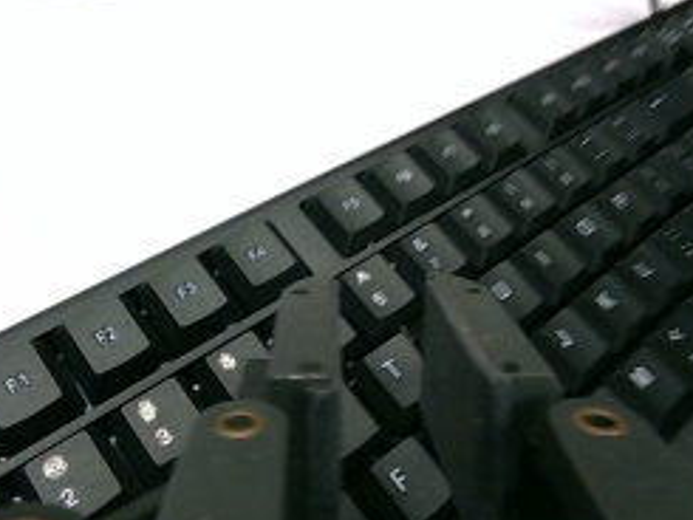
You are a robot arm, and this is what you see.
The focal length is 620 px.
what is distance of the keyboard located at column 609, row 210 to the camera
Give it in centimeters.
17.9cm
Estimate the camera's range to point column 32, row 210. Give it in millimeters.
160mm
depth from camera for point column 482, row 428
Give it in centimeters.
7.6cm
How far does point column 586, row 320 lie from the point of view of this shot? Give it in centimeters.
15.5cm
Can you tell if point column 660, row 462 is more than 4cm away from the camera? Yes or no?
Yes
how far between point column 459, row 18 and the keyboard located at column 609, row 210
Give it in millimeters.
119mm
